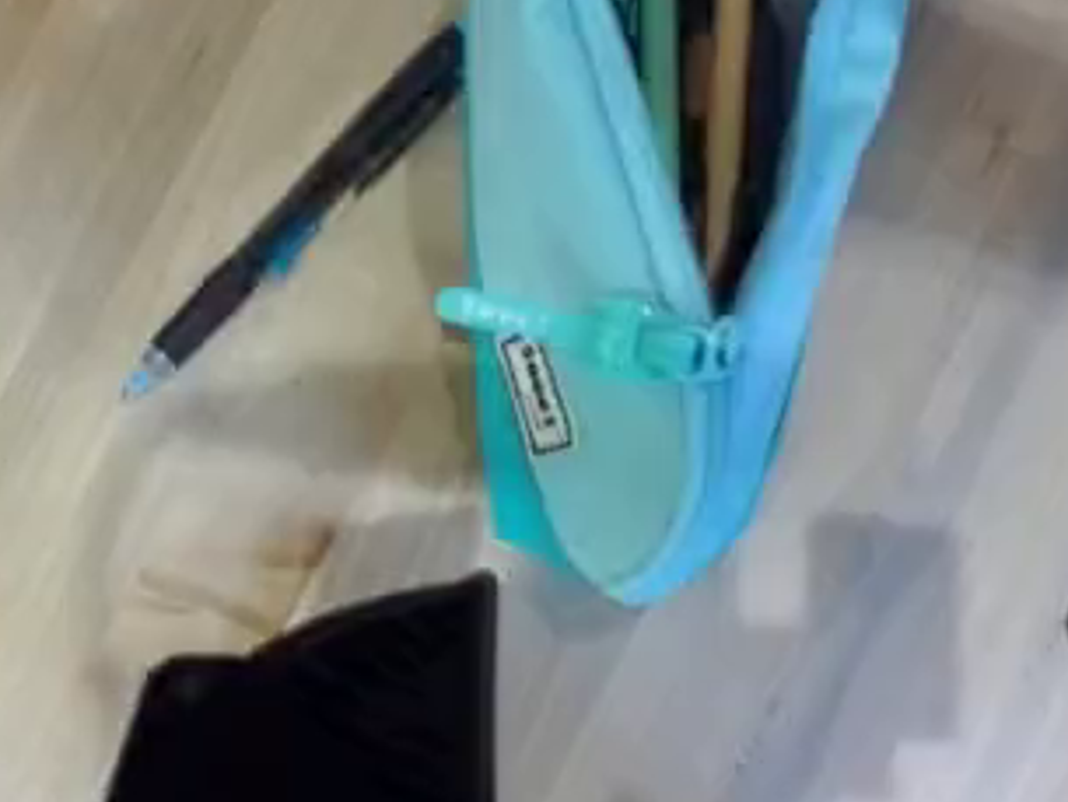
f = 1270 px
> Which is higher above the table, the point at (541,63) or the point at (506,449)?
Of the point at (541,63) and the point at (506,449), the point at (541,63) is higher.
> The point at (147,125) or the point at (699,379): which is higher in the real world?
The one that's higher is the point at (699,379).
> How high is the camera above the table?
The lens's height over the table is 37.9 cm.
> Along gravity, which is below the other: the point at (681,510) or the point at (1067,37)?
The one that's lower is the point at (1067,37).
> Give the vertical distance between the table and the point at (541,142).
The point at (541,142) is 7.9 cm above the table.
